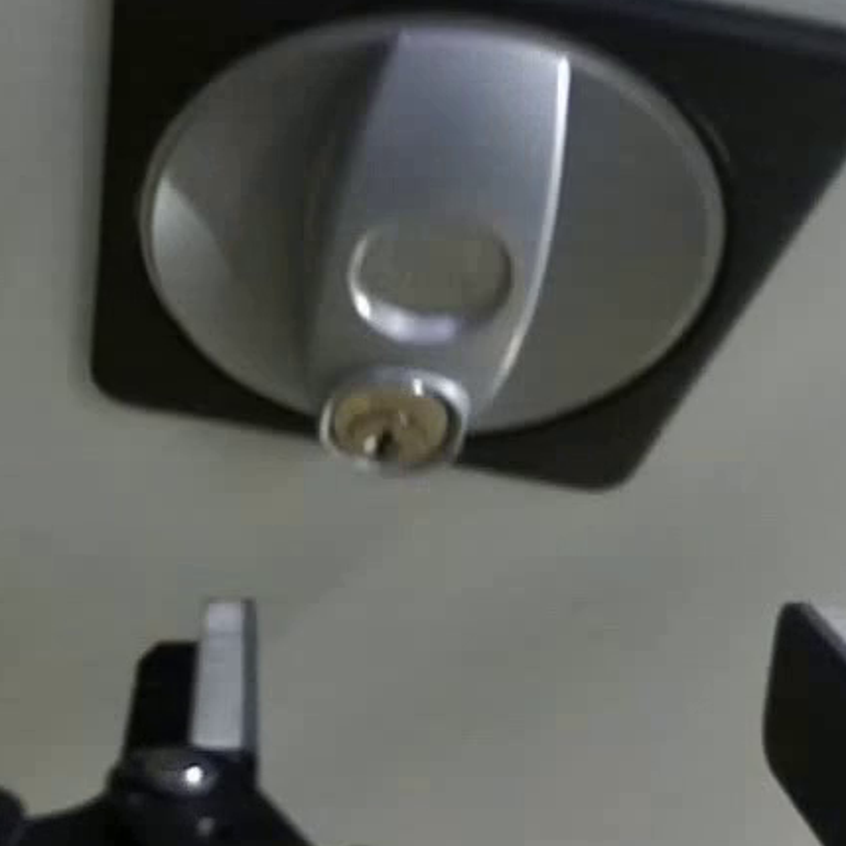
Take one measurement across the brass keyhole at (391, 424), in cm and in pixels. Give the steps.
Real size ≈ 2.1 cm
Endpoints: (320, 424), (462, 424)
Apparent size = 462 − 320 = 142 px
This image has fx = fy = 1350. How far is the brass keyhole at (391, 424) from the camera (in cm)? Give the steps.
Distance from the camera = focal length × real size ÷ apparent size = 1350 × 2.1 ÷ 142 = 20.0 cm
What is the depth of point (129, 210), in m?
0.20
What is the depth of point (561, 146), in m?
0.18
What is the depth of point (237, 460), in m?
0.24
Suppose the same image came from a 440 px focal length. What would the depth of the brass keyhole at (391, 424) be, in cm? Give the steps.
Distance from the camera = focal length × real size ÷ apparent size = 440 × 2.1 ÷ 142 = 6.5 cm
